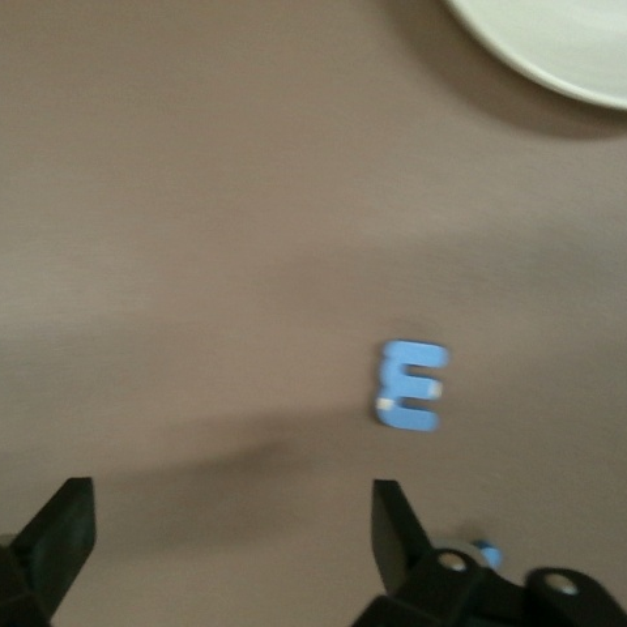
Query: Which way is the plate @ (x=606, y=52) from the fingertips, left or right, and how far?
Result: My estimate is 14.9 centimetres to the right.
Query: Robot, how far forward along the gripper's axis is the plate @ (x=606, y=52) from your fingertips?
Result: Close to 5.4 centimetres.
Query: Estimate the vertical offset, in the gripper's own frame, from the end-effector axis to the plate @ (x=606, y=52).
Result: I'd say 16.6 centimetres up.
